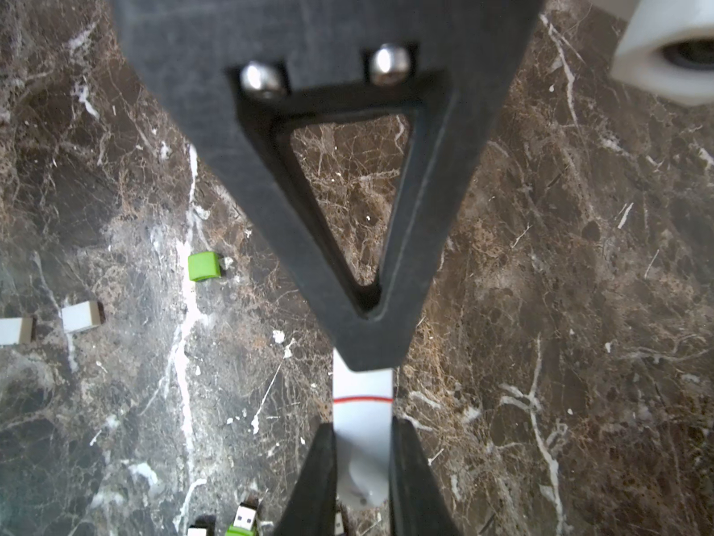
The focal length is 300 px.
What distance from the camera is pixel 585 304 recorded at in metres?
0.233

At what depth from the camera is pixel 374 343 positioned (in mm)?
76

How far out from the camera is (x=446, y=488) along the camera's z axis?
0.208 meters

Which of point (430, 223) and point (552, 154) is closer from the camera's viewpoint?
point (430, 223)

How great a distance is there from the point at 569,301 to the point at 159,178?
32.7cm

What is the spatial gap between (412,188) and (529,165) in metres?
0.233

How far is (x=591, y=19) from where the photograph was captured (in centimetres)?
26.9

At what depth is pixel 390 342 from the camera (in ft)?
0.249

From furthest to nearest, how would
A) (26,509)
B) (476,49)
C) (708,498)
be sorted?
(708,498), (26,509), (476,49)

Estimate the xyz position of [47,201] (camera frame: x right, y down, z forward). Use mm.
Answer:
(-221, -45, 221)

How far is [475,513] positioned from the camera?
0.207 metres

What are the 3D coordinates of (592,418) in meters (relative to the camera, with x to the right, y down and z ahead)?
(0.178, 0.105, 0.221)

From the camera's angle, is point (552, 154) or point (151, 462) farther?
point (552, 154)

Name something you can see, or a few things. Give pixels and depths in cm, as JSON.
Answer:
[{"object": "white usb drive", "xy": [362, 457], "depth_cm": 9.1}]

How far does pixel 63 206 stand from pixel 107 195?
3.0cm

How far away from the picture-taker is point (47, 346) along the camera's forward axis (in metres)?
0.208

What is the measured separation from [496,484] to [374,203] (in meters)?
0.209

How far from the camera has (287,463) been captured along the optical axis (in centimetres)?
20.6
